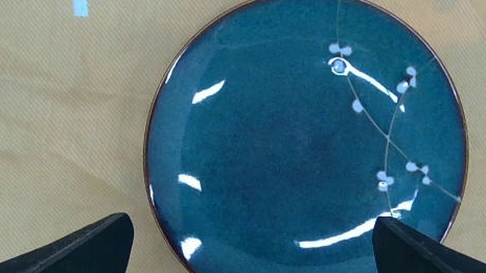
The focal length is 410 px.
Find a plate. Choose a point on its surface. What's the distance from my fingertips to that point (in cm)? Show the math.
Where the fingertips would meet: at (252, 223), depth ≈ 14.9 cm
Plate: at (303, 150), depth ≈ 28.3 cm
Ahead = object depth - fingertip depth = 28.3 - 14.9 = 13.4 cm
Right of the fingertips ≈ 3.0 cm
Down from the fingertips ≈ -3.6 cm
Distance = sqrt(ahead^2 + right^2 + down^2) = sqrt(13.4^2 + 3.0^2 + (-3.6)^2) = 14.2 cm
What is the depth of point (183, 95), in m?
0.257
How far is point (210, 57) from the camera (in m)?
0.255
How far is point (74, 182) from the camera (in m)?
0.272
